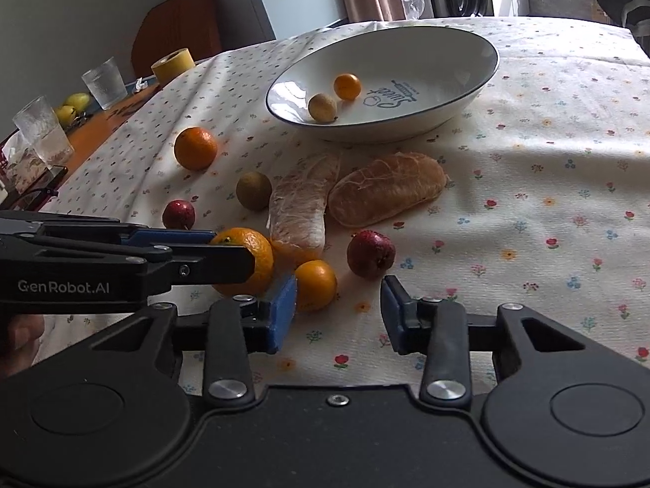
1. For the yellow tape roll to end up at the white bowl located at (420, 76), does it shift right or left?
1) left
2) right
2) right
2. Would a person carrying the dark red fruit located at (370, 251) over to the small orange fruit located at (195, 146) have to move it toward the right or the left side of the photo?
1) right
2) left
2) left
3. From the camera's viewpoint, does the yellow tape roll sit closer or farther than the dark red fruit located at (370, 251)?
1) closer
2) farther
2) farther
4. Is the dark red fruit located at (370, 251) too wide for the robot's fingers, which open to 0.036 m?
1) Yes
2) No
2) No
5. depth check: moving the yellow tape roll to the white bowl located at (420, 76), does it go closer to the camera or farther from it?
1) farther
2) closer
2) closer
6. To reach the small orange fruit located at (195, 146), which is stationary, would the yellow tape roll move closer to the camera or farther from the camera?
1) farther
2) closer
2) closer
7. Ignoring horizontal offset, is the yellow tape roll down or up from the dark red fruit located at (370, 251) in the frame?
1) up
2) down
1) up
